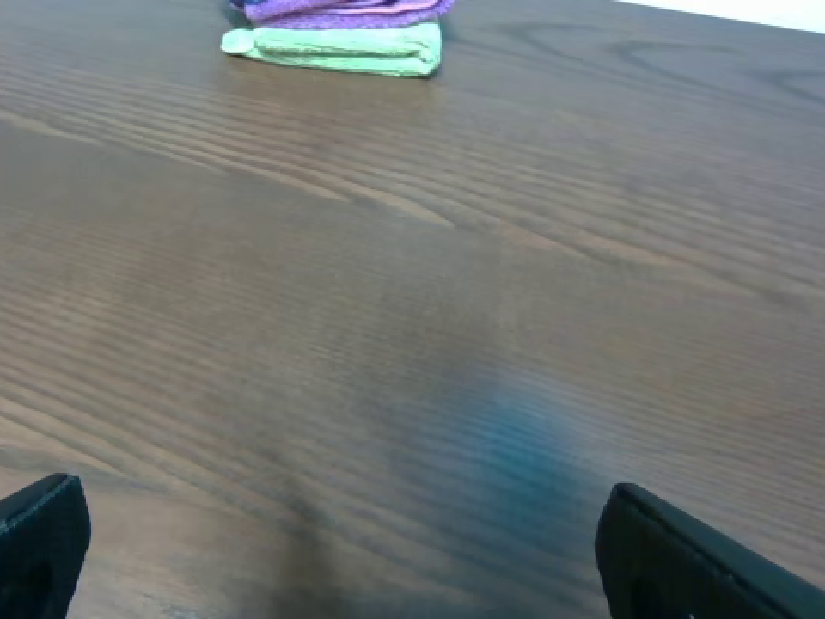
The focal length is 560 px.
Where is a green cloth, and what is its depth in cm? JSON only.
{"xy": [397, 52], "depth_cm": 39.1}
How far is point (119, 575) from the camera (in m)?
0.192
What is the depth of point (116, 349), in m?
0.250
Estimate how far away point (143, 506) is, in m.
0.207
